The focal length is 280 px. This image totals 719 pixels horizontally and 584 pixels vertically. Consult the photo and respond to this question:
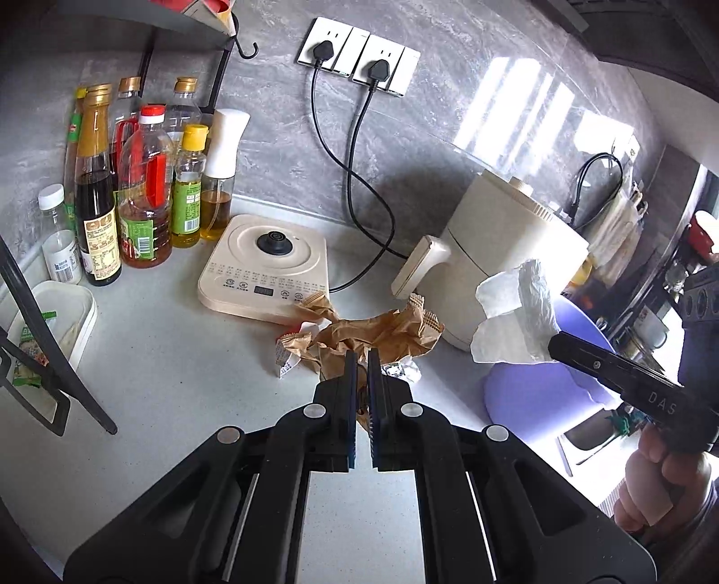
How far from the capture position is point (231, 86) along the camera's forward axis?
12.49 inches

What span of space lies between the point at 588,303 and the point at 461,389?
2.129 ft

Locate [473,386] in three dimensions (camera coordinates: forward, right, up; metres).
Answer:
(0.368, 0.170, -0.146)

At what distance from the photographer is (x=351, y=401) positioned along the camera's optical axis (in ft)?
0.28

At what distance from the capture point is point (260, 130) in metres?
0.38

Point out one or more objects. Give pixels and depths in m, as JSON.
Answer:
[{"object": "tabletop", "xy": [171, 382], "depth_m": 0.217}, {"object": "little white tag", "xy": [284, 362], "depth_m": 0.281}, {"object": "crumpled brown paper bag", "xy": [378, 335], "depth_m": 0.150}]

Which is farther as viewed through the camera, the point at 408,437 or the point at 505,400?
the point at 505,400

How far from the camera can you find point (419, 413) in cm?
7.7

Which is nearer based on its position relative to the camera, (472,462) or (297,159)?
(472,462)

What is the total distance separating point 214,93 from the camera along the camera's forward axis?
30.4 cm

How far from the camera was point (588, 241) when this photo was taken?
529 millimetres

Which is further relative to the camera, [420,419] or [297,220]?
[297,220]

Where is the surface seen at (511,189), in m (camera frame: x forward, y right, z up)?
(0.314, 0.204, 0.131)

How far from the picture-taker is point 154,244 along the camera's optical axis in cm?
29.4

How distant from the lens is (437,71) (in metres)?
0.34

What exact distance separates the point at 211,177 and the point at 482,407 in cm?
51.6

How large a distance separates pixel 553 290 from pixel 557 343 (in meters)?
0.26

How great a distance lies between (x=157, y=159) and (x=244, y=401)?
28.5cm
